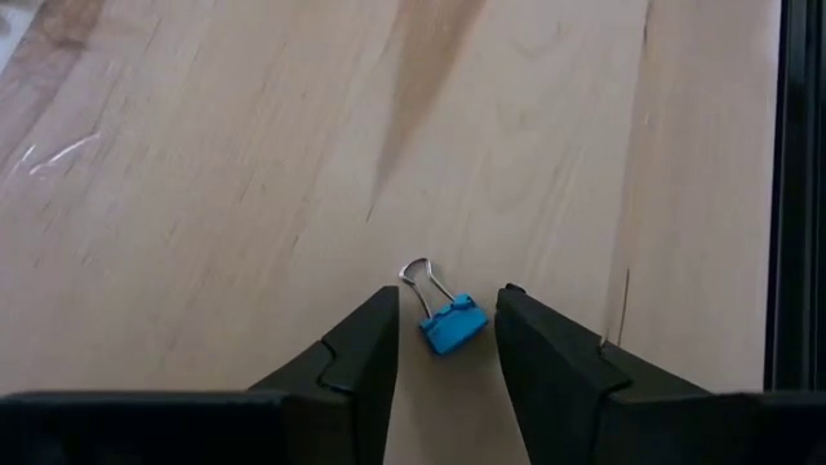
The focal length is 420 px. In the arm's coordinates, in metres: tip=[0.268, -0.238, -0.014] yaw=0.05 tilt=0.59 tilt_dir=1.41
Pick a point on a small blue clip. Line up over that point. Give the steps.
Small blue clip: at (448, 327)
Spot straight below the gripper: (453, 309)
Error right in the picture ≈ -0.001 m
Error up in the picture ≈ -0.005 m
Picture right, in the arm's axes = (cos(yaw), sin(yaw)) = (cos(0.05), sin(0.05)) = (0.999, 0.050)
Picture up, in the arm's axes = (-sin(yaw), cos(yaw)) = (-0.050, 0.999)
Move = error right × picture right + error up × picture up = -0.001 × (0.999, 0.050) + (-0.005) × (-0.050, 0.999) = (-0.001, -0.005) m
Goal = tip + move = (0.268, -0.238) + (-0.001, -0.005) = (0.267, -0.243) m
Distance to move = √((-0.001)² + (-0.005)²) = 0.005 m
Lined up before the move (within 0.02 m)? 0.005 < 0.02, so yes
